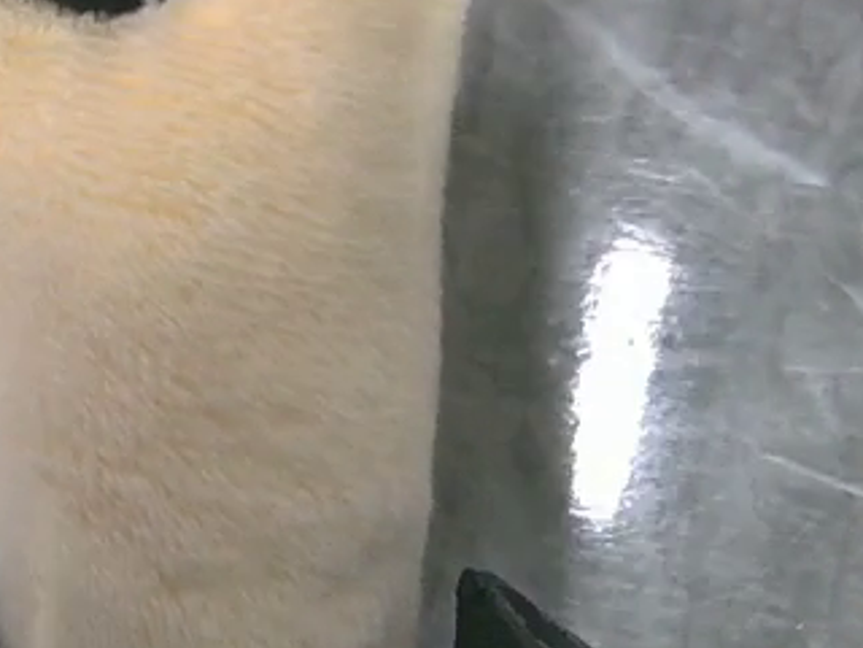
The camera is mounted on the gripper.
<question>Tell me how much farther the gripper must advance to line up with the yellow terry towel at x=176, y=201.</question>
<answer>0.005 meters</answer>
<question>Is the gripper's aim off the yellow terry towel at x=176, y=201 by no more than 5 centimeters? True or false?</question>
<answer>False</answer>
